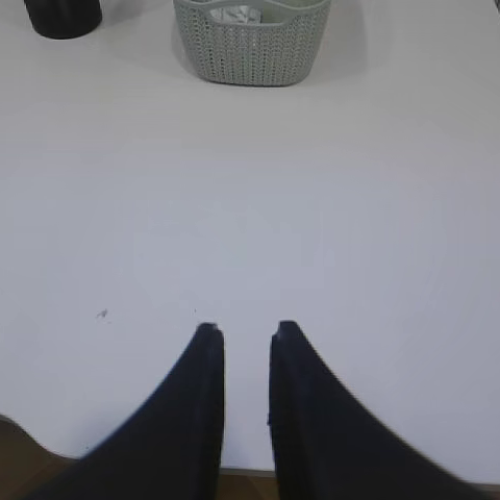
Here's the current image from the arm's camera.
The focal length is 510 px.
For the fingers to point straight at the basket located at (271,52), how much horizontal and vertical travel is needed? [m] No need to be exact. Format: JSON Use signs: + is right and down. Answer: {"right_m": 0.03, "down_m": -0.03}
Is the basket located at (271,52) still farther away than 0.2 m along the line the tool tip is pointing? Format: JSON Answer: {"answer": true}
